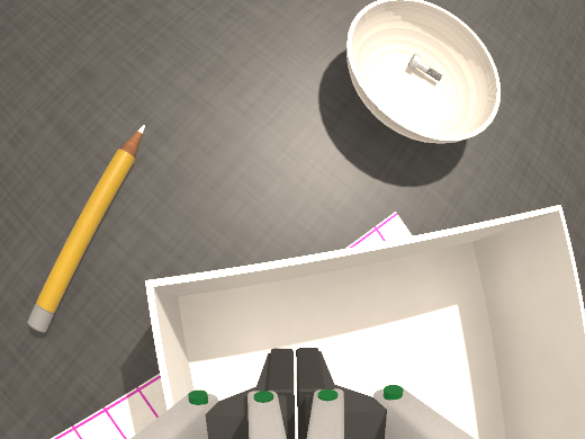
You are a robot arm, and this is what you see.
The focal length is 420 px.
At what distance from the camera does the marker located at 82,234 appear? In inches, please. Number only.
8.5
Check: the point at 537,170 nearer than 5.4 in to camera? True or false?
false
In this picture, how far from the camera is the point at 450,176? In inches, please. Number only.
10.8
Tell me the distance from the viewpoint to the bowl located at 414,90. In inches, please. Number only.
11.1
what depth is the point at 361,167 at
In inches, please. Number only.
10.4
